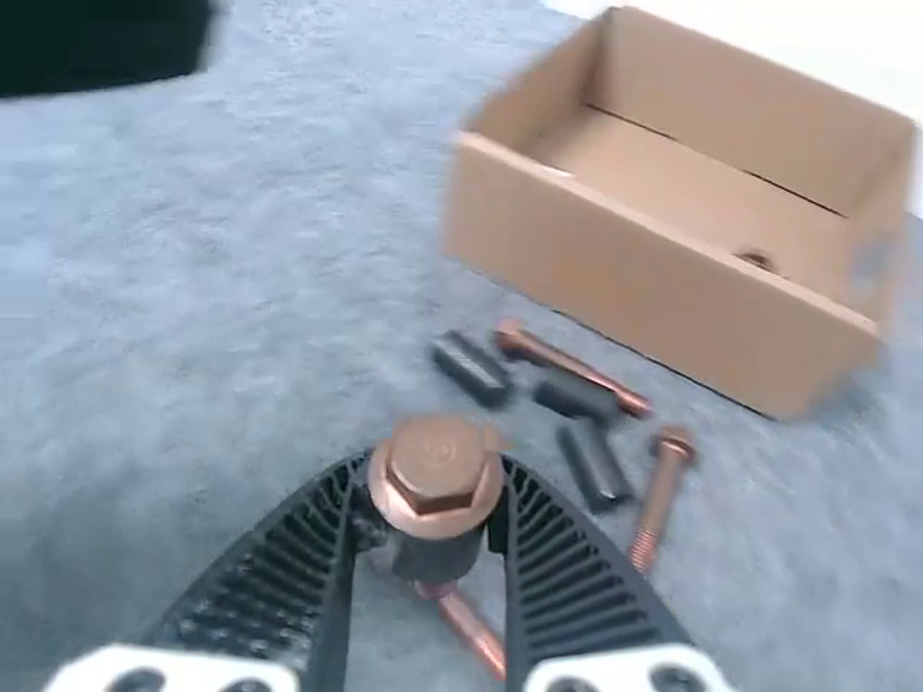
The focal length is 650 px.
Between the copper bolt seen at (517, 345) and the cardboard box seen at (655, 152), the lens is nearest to the copper bolt.
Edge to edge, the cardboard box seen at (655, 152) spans 7.7 inches.
